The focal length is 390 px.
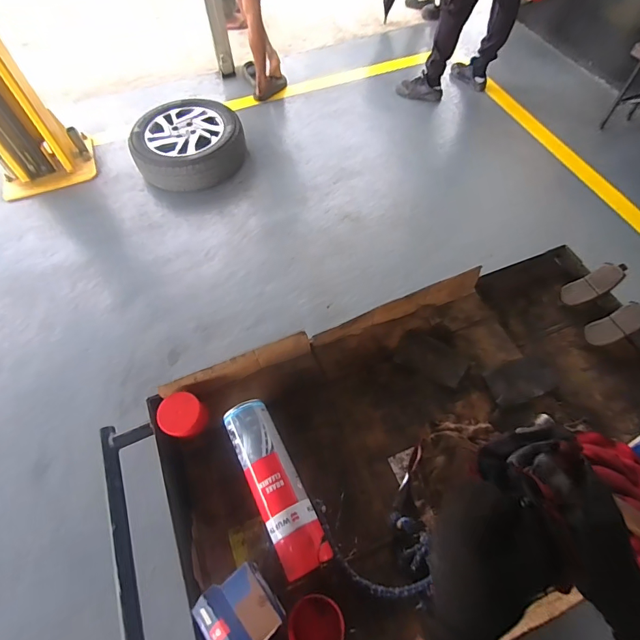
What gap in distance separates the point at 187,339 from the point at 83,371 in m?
0.413

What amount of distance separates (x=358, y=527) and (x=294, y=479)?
116mm

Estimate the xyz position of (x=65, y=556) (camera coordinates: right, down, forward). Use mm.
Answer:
(-829, 770, 1281)

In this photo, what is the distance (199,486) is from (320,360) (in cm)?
27.4

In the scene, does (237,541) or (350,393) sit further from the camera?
(350,393)

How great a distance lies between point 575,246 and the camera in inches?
86.57

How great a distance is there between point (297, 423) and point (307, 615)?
0.818 ft

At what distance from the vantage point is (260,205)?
7.280ft

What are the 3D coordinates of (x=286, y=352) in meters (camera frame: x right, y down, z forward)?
(-0.057, 0.055, 0.662)

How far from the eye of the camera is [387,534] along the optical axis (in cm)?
55.4

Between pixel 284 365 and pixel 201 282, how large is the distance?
1247 millimetres

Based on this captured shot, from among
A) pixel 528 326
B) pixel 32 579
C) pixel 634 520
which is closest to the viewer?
pixel 634 520

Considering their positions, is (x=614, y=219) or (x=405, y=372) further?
(x=614, y=219)

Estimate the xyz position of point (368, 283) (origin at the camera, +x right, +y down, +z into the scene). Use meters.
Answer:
(0.233, -0.177, 1.891)

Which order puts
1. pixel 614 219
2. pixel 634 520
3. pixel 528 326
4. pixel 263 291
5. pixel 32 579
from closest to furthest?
1. pixel 634 520
2. pixel 528 326
3. pixel 32 579
4. pixel 263 291
5. pixel 614 219

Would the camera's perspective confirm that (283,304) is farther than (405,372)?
Yes

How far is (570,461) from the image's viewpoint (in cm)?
38.8

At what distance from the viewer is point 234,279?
176.3 centimetres

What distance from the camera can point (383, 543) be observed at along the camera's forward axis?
550 mm

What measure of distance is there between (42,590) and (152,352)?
0.840m

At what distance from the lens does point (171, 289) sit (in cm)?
183.2

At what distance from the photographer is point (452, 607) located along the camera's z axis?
331 millimetres

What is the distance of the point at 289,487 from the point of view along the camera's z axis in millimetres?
537
